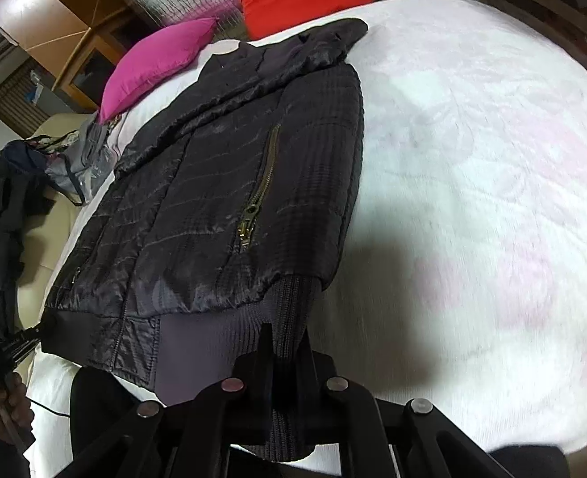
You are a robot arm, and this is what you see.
Tell me: the ribbed hem at pixel 297,300 or the point at 163,137, which is nearer the camera?

the ribbed hem at pixel 297,300

is the camera less than 100 centimeters away from the point at 48,213

yes

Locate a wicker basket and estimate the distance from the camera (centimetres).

I can't answer that: there isn't a wicker basket in the photo.

what is distance of the jacket at pixel 222,193 to the camera
Use centimetres.

23.2 centimeters

